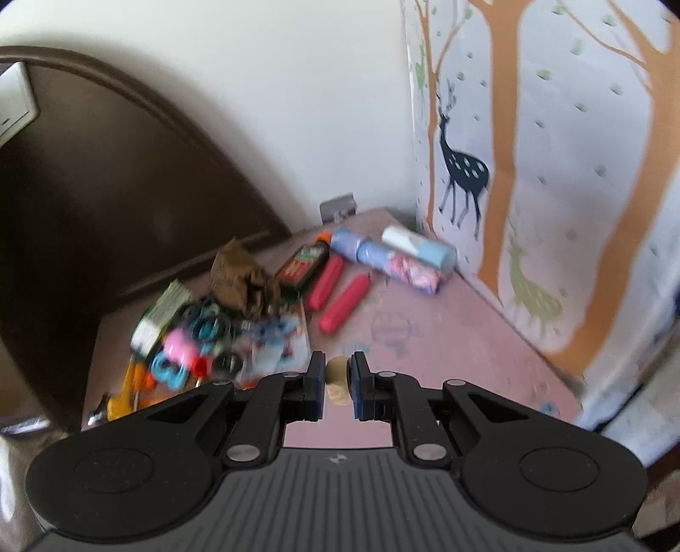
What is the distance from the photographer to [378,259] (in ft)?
1.15

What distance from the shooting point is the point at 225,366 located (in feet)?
0.83

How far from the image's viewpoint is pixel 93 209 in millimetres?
305

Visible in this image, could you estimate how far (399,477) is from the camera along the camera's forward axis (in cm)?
5.3

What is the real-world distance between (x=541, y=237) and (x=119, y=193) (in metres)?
0.44

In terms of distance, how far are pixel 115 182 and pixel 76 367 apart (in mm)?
237

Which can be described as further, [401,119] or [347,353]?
[401,119]

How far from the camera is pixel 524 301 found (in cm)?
25.2

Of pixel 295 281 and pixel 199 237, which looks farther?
pixel 199 237

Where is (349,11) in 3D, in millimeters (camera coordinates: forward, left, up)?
(285, -15, 336)

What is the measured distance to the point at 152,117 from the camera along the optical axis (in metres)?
0.27

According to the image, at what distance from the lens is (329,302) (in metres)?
0.34

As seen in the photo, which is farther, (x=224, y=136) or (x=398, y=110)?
(x=398, y=110)

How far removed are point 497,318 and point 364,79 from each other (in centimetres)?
33.5

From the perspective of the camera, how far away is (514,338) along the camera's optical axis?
26.8cm

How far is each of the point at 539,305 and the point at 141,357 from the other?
15.36 inches

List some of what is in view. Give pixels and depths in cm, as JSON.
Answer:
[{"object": "pink tabletop", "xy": [446, 347], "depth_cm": 27.6}, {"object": "crumpled brown cloth", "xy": [244, 278], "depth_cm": 28.4}, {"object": "dark curved headboard", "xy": [106, 204], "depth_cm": 30.9}, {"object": "deer-print wall covering", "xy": [552, 169], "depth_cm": 17.3}]

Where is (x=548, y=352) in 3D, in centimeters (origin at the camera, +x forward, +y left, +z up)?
(24.1, -19.4, -6.3)
